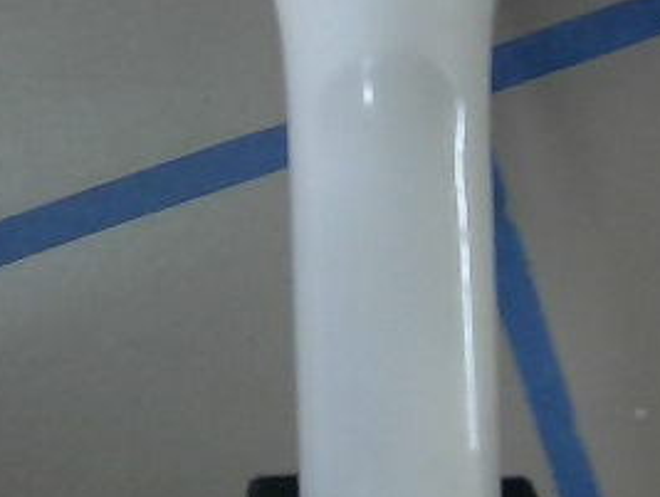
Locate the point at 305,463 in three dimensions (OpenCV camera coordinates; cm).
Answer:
(-0.3, 2.5, 13.6)

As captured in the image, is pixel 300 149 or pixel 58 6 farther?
pixel 58 6

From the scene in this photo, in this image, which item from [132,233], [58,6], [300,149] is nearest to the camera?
[300,149]

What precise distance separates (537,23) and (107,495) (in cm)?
14.6

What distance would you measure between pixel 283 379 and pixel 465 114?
5.77 inches

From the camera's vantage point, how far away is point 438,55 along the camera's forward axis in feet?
0.414

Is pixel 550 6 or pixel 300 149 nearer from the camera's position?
pixel 300 149

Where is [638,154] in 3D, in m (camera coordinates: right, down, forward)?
(0.067, -0.021, 0.251)

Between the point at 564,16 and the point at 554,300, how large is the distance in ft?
0.215

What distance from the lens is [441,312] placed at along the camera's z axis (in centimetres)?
13.0

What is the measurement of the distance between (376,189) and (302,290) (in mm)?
16

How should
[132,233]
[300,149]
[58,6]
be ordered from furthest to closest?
[132,233]
[58,6]
[300,149]

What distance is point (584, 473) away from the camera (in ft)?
0.926

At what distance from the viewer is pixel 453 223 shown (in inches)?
5.07

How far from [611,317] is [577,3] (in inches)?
2.91

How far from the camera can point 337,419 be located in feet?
0.433

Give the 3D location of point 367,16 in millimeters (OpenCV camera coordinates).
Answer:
(4, -26, 125)

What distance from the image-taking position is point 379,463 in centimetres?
13.1

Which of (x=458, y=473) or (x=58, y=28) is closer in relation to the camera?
(x=458, y=473)

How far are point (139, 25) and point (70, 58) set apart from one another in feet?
0.052

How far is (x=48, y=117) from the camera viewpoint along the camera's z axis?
0.238 metres

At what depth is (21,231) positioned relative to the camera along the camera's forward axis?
24.7cm

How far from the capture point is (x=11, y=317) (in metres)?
0.255
